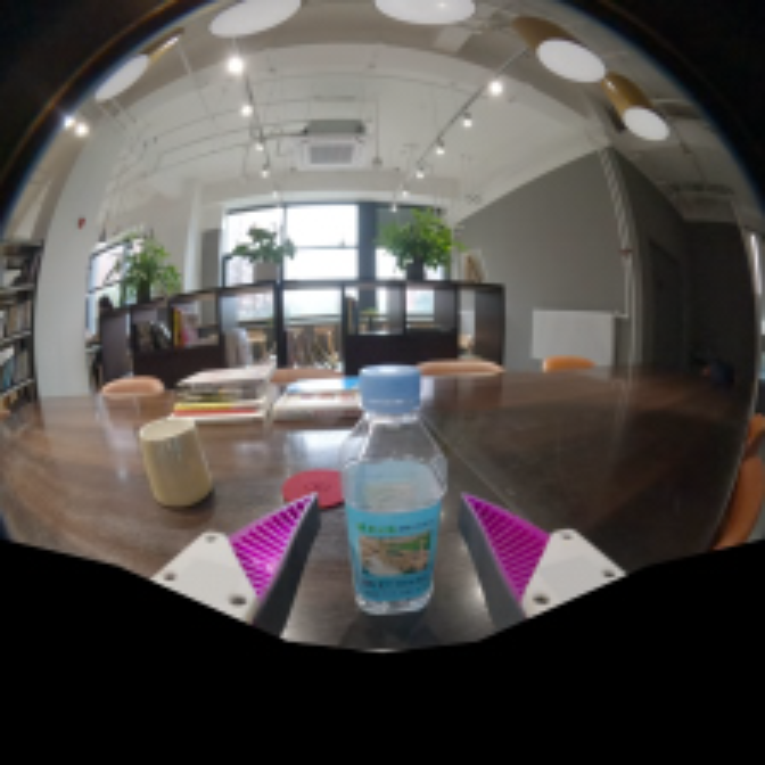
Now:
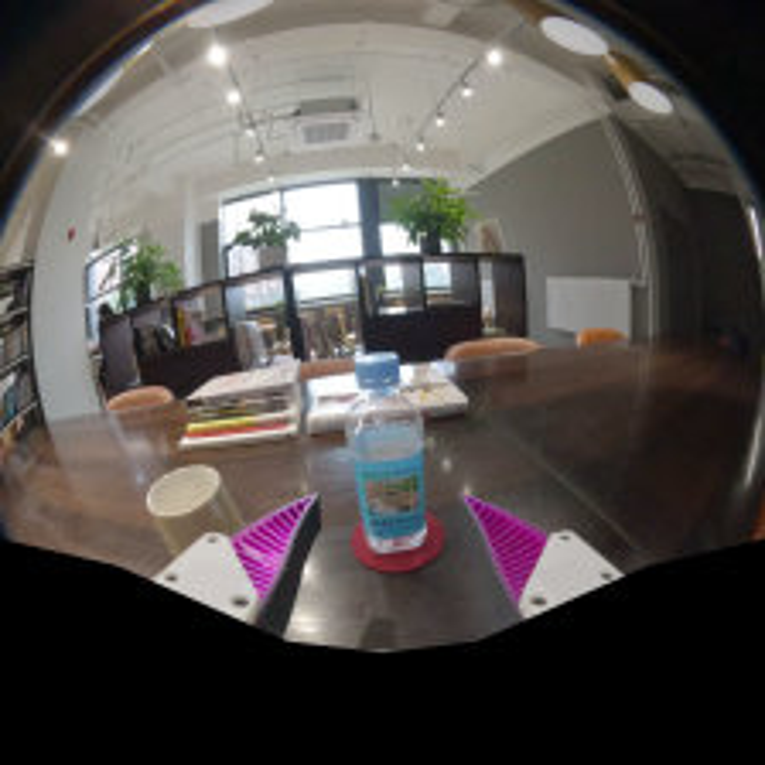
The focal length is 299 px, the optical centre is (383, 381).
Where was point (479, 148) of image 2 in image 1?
[479, 178]
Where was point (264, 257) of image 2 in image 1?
[259, 271]
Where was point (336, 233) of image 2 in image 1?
[333, 253]
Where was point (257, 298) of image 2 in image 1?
[251, 311]
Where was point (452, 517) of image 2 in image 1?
hidden
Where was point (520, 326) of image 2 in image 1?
[497, 353]
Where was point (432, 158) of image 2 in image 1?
[432, 186]
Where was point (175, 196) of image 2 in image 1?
[182, 200]
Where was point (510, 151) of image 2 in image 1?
[508, 183]
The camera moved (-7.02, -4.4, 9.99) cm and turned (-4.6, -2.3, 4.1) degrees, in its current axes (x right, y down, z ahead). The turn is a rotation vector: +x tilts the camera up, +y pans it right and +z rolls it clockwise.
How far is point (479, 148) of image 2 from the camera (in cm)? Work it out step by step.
Same point in image 1: (479, 178)
Lens distortion: too large to triangulate
Depth by eye: about 408.5 cm
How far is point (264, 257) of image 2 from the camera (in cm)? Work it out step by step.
Same point in image 1: (259, 271)
Lens distortion: too large to triangulate
Depth by eye: about 157.5 cm
